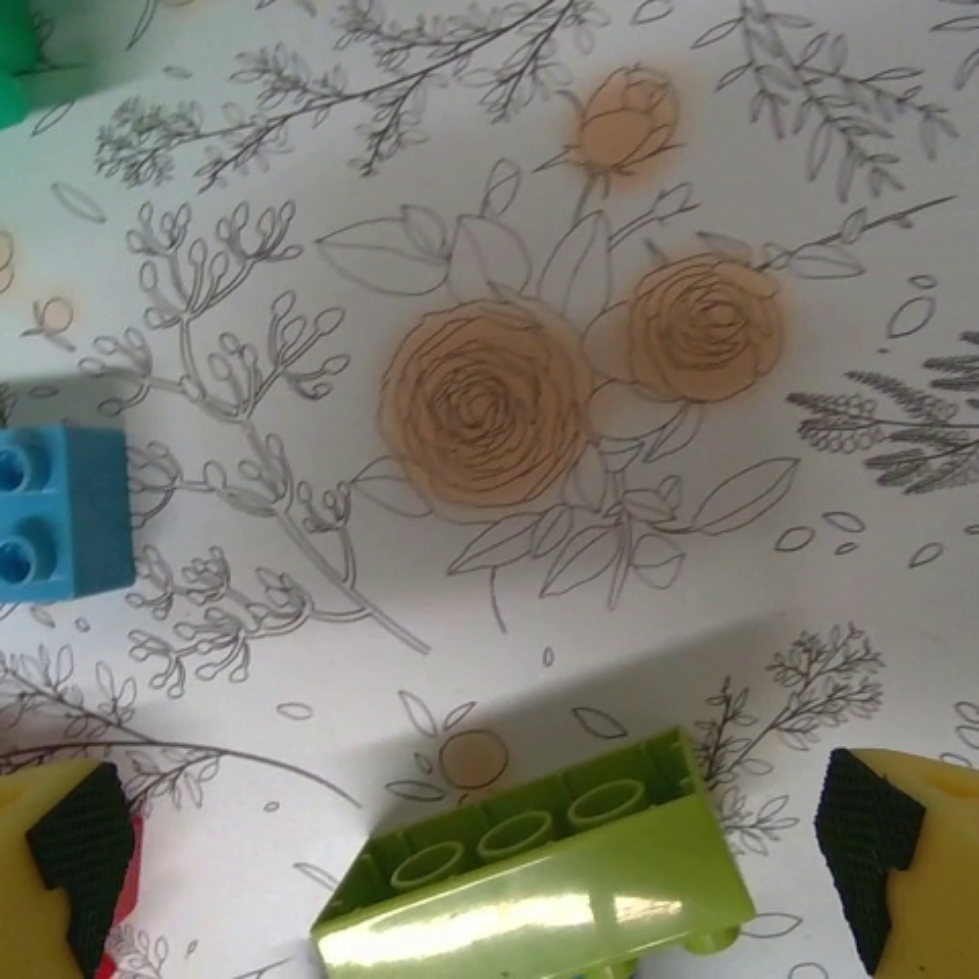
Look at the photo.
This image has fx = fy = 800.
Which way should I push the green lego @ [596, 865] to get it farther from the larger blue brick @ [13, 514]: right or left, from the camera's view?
Right

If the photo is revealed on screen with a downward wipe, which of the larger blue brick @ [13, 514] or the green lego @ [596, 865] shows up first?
The larger blue brick

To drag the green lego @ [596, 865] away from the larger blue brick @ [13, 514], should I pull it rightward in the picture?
Yes

